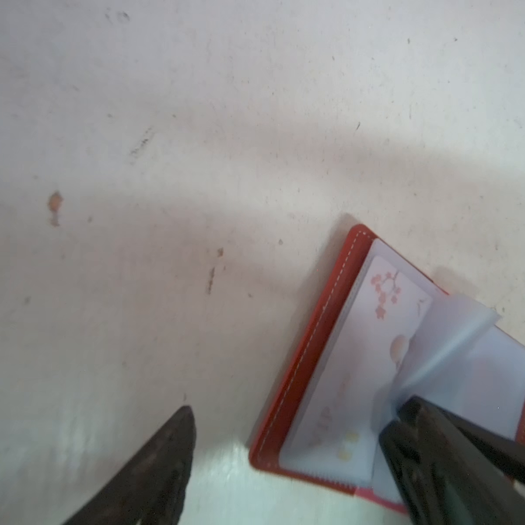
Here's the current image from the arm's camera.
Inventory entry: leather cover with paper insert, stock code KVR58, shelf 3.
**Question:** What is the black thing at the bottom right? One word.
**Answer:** Gripper

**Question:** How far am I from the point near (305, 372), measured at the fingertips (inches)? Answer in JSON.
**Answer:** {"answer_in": 1.2}

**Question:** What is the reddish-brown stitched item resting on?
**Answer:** A scuffed white surface

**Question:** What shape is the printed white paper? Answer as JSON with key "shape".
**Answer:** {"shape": "rectangular"}

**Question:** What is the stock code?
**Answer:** KVR58

